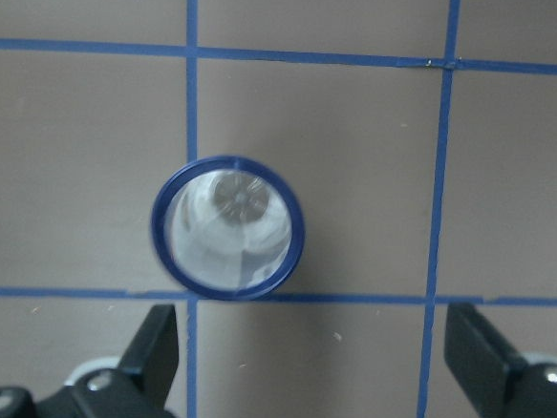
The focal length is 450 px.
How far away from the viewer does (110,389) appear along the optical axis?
3.87 inches

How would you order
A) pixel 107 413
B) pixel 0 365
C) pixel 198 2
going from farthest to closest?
pixel 0 365 → pixel 198 2 → pixel 107 413

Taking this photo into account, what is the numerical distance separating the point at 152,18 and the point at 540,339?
0.50m

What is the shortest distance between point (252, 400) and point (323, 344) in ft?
0.30

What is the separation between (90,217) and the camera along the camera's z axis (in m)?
0.43

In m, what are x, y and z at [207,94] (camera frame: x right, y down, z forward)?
(-0.066, -0.107, 0.417)

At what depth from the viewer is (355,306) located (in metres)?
0.45

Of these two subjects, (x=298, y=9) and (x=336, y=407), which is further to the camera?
(x=336, y=407)

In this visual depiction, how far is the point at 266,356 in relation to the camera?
45.1 cm

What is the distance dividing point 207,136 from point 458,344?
0.33 metres

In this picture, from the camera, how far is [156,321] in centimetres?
13.3

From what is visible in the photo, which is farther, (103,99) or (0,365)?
(0,365)

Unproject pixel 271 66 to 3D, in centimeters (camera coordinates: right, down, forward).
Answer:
(-0.6, -13.3, 41.6)

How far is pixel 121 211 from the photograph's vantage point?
0.43 metres

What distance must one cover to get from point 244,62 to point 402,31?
0.15 m

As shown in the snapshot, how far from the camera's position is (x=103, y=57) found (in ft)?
1.34

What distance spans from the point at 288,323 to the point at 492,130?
27.5cm

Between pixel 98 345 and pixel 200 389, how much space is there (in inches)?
4.33

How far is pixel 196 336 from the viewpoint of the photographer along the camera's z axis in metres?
0.45

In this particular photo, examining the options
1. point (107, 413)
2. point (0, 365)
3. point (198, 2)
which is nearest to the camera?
point (107, 413)

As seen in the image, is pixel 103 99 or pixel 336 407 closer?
pixel 103 99

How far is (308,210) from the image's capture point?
43.4cm

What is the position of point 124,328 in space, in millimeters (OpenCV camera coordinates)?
(-152, 119, 442)
